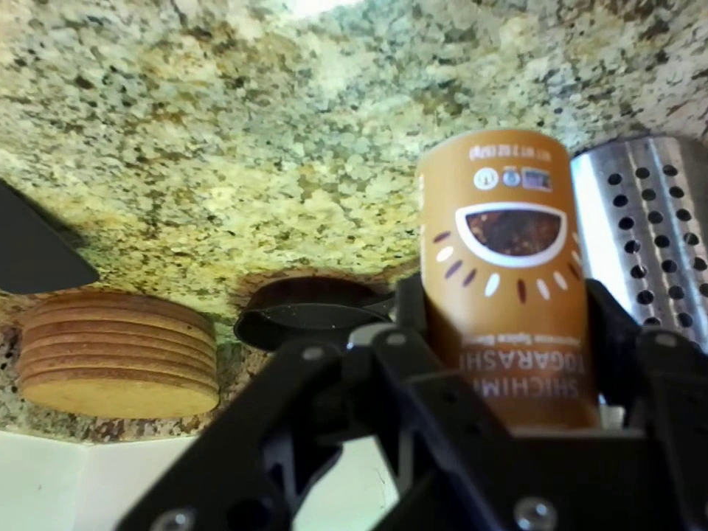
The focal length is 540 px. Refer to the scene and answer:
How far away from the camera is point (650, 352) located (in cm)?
11.6

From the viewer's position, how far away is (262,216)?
41.8 cm

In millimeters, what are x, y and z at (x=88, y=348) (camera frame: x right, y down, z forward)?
(-238, 75, 511)

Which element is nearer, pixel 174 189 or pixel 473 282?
pixel 473 282

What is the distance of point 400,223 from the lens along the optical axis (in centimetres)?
42.9

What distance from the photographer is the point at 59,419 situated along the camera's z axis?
665mm

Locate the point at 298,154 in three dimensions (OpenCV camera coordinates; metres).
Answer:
(-0.035, -0.071, 0.350)

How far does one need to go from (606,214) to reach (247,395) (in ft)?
0.905

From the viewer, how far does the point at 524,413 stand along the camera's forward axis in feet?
0.410

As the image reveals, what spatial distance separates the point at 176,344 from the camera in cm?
54.9

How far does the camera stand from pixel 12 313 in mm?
595

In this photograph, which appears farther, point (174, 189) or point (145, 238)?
point (145, 238)

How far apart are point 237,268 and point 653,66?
359mm

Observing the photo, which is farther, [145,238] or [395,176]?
[145,238]

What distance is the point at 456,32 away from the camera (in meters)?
0.264

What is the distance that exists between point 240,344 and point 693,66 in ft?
1.833

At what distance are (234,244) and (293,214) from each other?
71 millimetres

